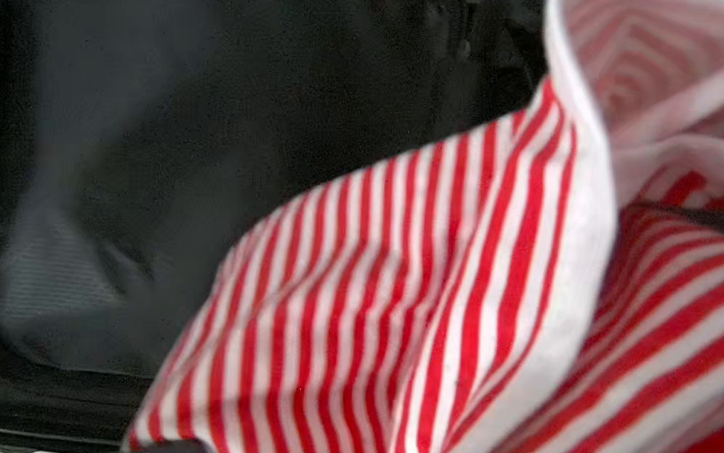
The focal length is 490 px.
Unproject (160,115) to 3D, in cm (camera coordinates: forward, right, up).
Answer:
(35.8, -13.0, 6.5)

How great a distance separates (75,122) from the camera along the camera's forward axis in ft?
1.19

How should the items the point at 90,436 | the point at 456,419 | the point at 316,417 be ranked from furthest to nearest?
the point at 90,436 > the point at 316,417 > the point at 456,419

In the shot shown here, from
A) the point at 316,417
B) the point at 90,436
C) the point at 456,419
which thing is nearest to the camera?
the point at 456,419

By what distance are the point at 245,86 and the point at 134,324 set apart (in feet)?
0.56

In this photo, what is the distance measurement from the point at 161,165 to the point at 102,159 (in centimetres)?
3.7

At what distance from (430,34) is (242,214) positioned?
0.575 feet

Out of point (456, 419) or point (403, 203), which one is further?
point (403, 203)

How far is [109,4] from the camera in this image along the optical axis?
360 mm

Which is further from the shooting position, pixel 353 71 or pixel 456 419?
pixel 353 71

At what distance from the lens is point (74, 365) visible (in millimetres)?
360

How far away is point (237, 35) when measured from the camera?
0.36 meters

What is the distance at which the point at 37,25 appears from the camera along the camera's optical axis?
1.187 feet

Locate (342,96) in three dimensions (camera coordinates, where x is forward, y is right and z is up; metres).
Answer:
(0.361, -0.011, 0.082)

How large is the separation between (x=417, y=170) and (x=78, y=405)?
0.31 metres

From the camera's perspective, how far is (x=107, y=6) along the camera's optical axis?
0.36 meters

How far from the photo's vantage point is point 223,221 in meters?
0.36

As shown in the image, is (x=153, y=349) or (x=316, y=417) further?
(x=153, y=349)

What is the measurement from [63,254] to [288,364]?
272 mm

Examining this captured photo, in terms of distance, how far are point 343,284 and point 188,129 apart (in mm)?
231

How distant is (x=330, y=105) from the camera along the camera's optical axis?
36.1 cm

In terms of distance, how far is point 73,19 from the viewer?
14.24 inches

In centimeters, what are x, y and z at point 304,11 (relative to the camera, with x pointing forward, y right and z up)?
(35.8, -3.5, 13.1)
